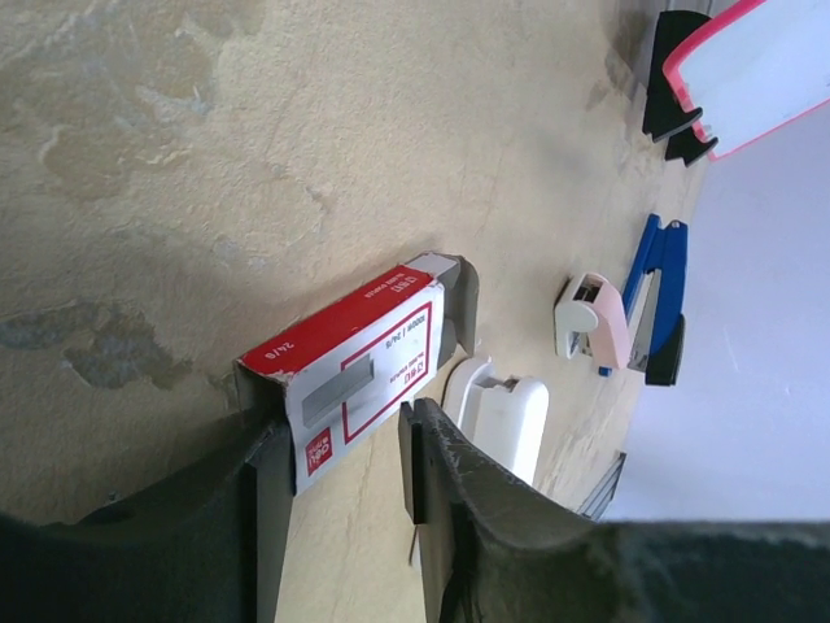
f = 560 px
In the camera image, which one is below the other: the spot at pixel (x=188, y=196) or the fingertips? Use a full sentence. In the camera image, the fingertips are below the spot at pixel (x=188, y=196).
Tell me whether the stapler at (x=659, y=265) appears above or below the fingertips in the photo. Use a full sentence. The stapler at (x=659, y=265) appears above the fingertips in the photo.
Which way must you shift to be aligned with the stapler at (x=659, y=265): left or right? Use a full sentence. Compared with the jaws, the stapler at (x=659, y=265) is off to the right.
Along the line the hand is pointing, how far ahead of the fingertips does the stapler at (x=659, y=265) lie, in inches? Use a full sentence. To be level with the stapler at (x=659, y=265), the gripper must still advance 11.3 inches.
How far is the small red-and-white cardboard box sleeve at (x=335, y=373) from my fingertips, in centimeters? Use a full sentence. Measured at the fingertips, my distance to the small red-and-white cardboard box sleeve at (x=335, y=373) is 1.4 centimeters.
